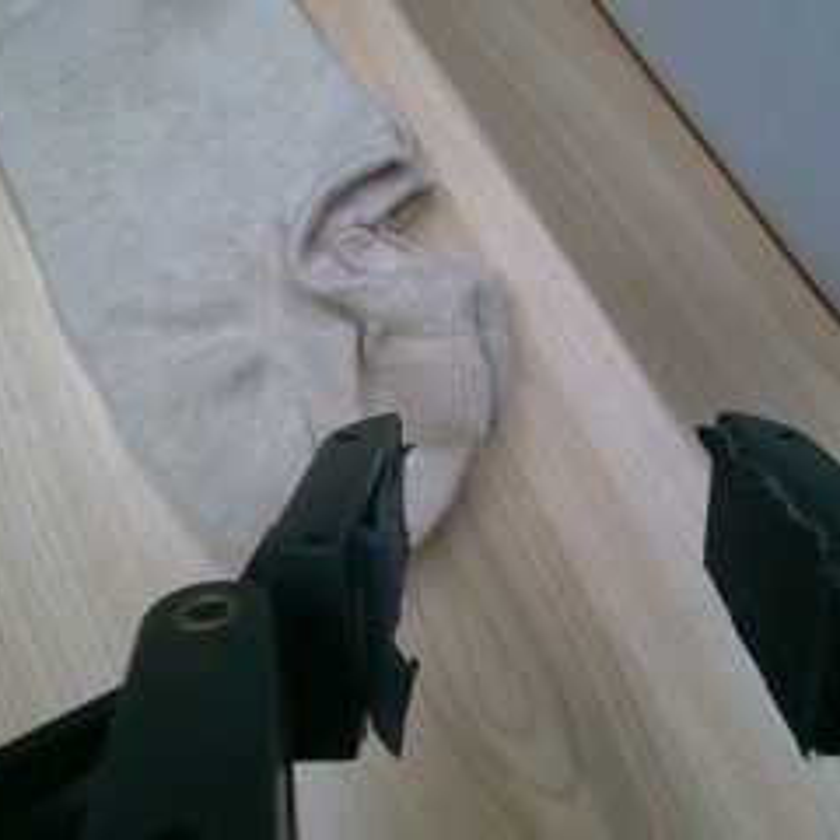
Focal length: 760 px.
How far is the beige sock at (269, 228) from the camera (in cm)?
17.4
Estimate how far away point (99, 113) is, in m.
0.187
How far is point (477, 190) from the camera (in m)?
0.182
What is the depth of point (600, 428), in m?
0.166
